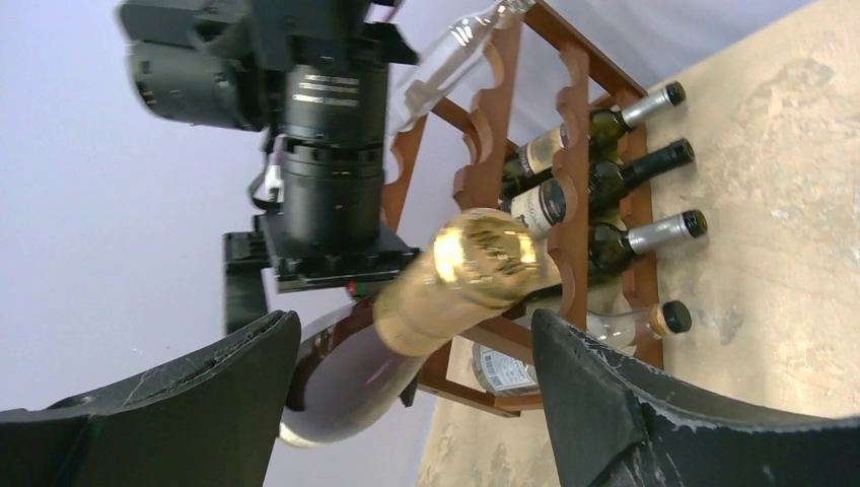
- What direction, left or right, puts the gripper in line with the wine rack near x=482, y=122? Tell me briefly.
- Hmm, right.
- Can you see if the black cap near x=675, y=311 is left of the fingertips?
- Nope
- Along the approach axis only, how far from the fingertips to the wine rack near x=482, y=122? In cm, please. Tell me briefly.
- Around 27.1 cm to go.
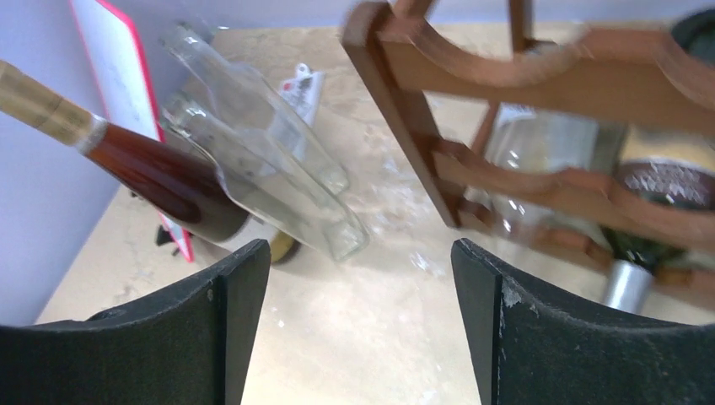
- What direction, left or right, puts the gripper in line with the reddish-brown wine rack near x=621, y=76? Tell me briefly.
- Hmm, right.
- Can you see if the dark labelled bottle near x=164, y=175 is left of the fingertips?
- Yep
- Along the approach axis only, how far from the fingertips to the reddish-brown wine rack near x=621, y=76? In cm, please. Tell me briefly.
- Around 3.8 cm to go.
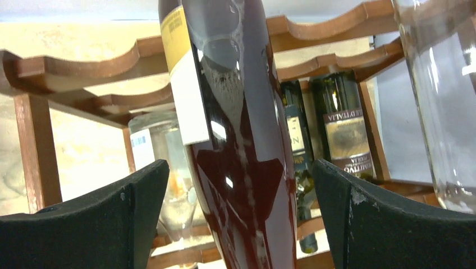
- What direction, left or right, puts the gripper in line with the wine rack near x=45, y=80? Tell me briefly.
- Hmm, left.
- Can you see if the dark labelled bottle near x=303, y=156 is left of the fingertips?
- Nope
- Along the approach axis only, how far from the fingertips to the wine rack near x=45, y=80? In cm, please. Tell me briefly.
- Around 7.4 cm to go.
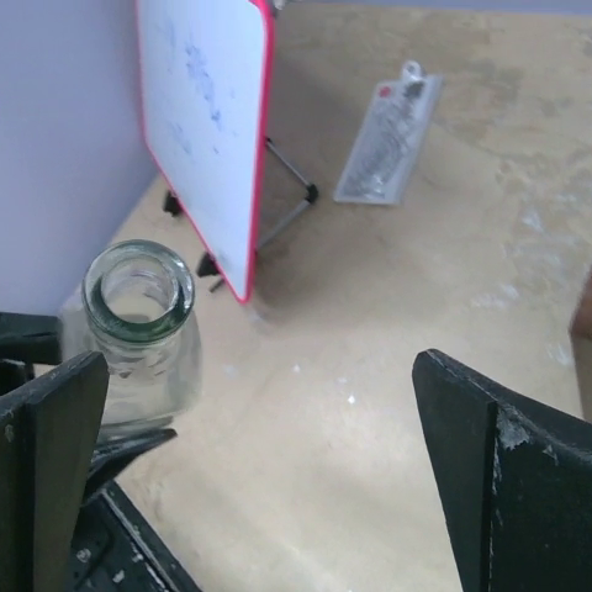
- What direction, left or right, puts the gripper in line with the bottle near x=126, y=320? Tell me briefly.
- Hmm, left.
- Along the approach axis only, how far from the fingertips to the bottle near x=126, y=320? In cm, please. Tell me briefly.
- Around 1.0 cm to go.
